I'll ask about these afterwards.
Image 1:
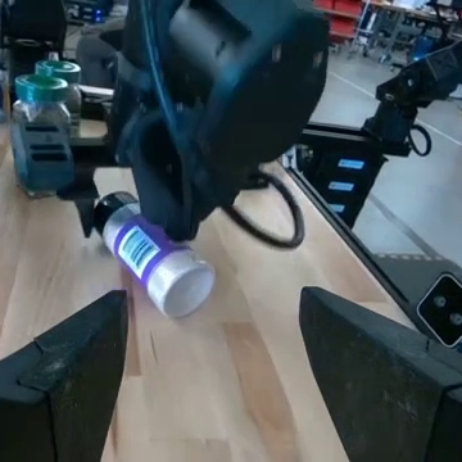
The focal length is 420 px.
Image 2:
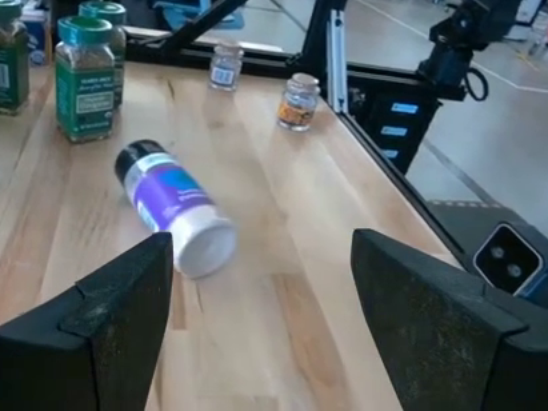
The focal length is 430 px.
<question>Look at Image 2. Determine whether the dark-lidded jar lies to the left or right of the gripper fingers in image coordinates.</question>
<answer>left</answer>
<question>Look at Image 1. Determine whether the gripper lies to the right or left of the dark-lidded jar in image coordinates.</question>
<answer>right</answer>
